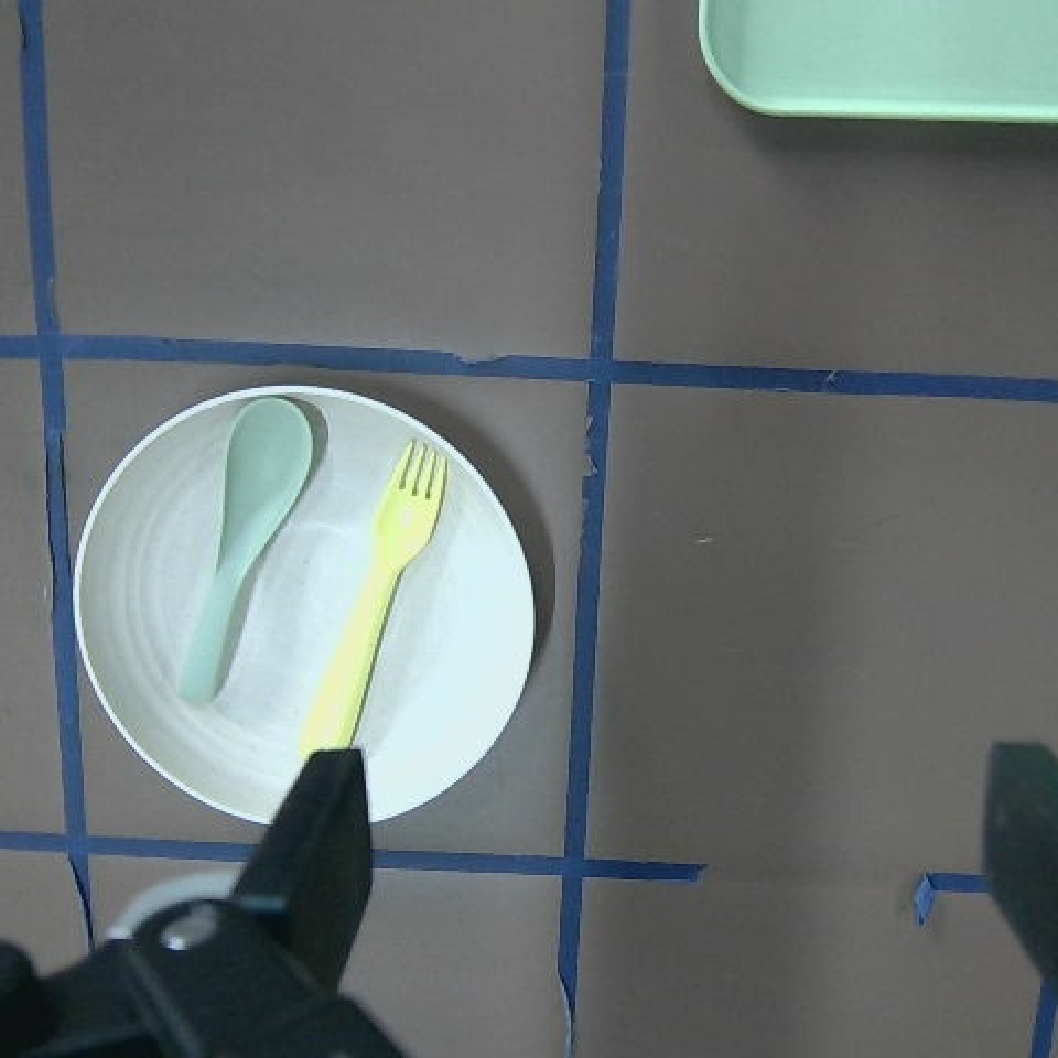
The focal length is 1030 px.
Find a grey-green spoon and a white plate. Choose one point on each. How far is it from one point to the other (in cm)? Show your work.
Grey-green spoon: at (270, 441), depth ≈ 44.2 cm
White plate: at (457, 644), depth ≈ 47.2 cm
Difference across the image ≈ 11.8 cm
Depth difference = 47.2 − 44.2 = 3.0 cm
Straight-line distance = √(difference across the image² + depth difference²) = √(11.8² + 3.0²) = 12.2 cm
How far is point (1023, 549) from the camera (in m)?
0.46
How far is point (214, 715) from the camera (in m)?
0.48
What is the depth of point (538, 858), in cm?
49.6
